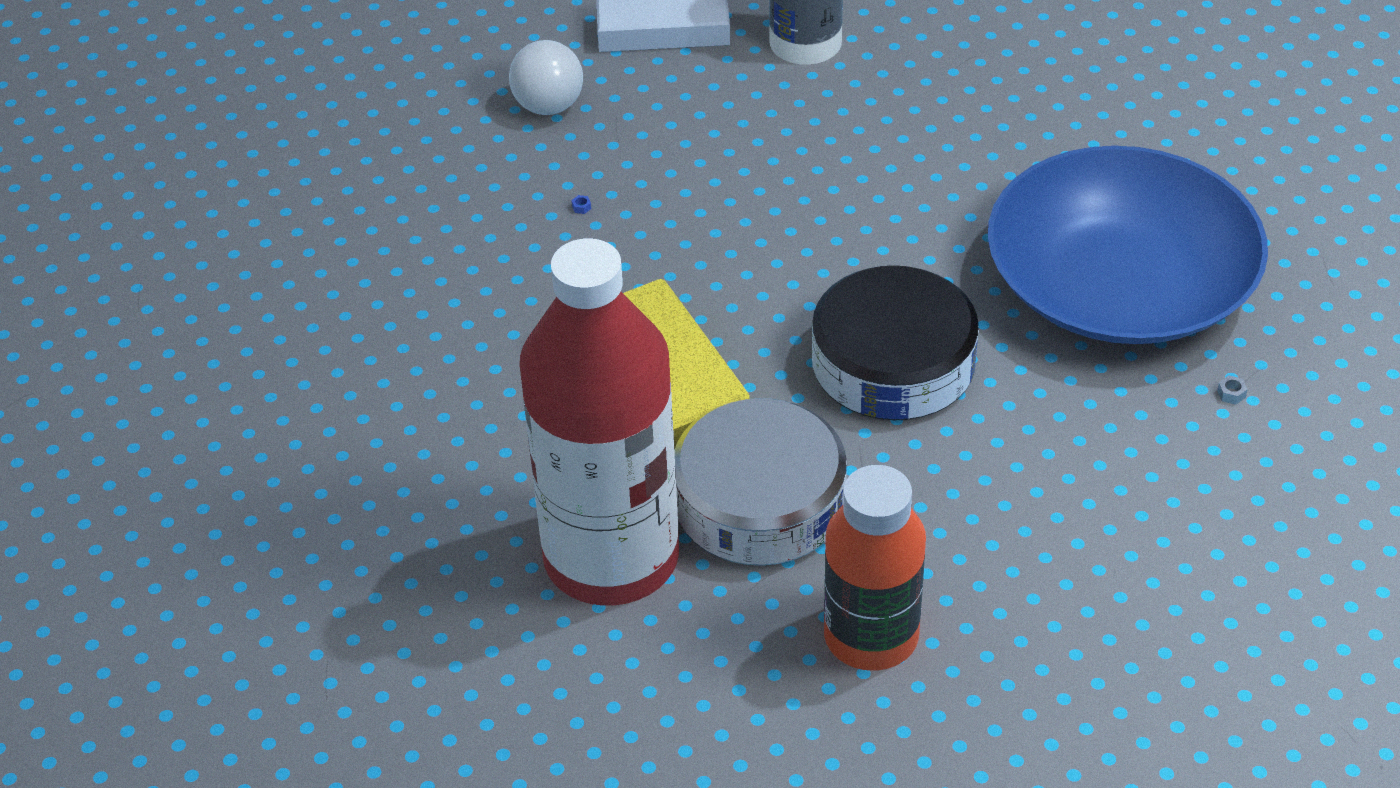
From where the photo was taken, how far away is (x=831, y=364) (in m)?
1.197

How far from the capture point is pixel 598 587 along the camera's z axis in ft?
3.685

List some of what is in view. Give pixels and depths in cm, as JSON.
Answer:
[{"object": "can", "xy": [894, 342], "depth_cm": 119.8}, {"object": "bottle", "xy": [874, 571], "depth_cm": 105.0}]

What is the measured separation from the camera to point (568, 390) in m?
1.030

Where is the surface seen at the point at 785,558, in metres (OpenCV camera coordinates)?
(0.041, 0.079, 1.141)

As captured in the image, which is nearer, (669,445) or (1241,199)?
(669,445)

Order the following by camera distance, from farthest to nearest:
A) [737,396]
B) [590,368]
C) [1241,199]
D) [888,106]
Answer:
[888,106], [1241,199], [737,396], [590,368]

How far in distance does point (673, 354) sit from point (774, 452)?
0.092 metres

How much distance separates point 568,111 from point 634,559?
14.32 inches

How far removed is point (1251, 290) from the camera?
121.9cm

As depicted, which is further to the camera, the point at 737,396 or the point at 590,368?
the point at 737,396

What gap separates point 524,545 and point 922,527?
21.0 cm

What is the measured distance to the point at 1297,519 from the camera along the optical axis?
3.799 ft

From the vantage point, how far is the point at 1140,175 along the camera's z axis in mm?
1297

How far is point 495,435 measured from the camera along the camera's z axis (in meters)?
1.209

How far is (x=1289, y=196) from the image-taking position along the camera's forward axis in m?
1.314

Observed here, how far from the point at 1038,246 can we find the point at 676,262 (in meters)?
0.197

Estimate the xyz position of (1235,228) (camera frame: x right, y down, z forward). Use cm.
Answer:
(28.7, -8.9, 126.6)
